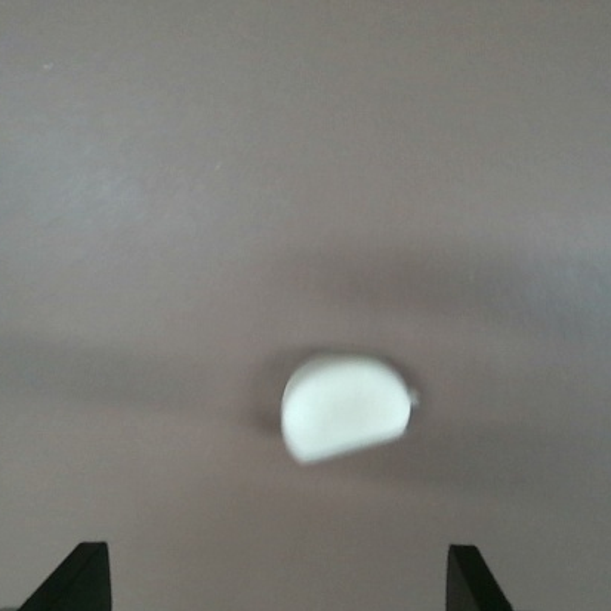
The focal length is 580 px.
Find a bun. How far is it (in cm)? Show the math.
Position in the image: (343, 406)
Endpoints: (280, 419), (406, 382)
Size in pixels = √((406 − 280)² + (419 − 382)²) = 131 px
Real size ≈ 6.2 cm
Depth = focal length × real size ÷ size in pixels = 580 × 6.2 ÷ 131 = 27.5 cm
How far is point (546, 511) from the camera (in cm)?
31.9
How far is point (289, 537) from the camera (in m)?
0.319
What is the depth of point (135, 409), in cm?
30.0
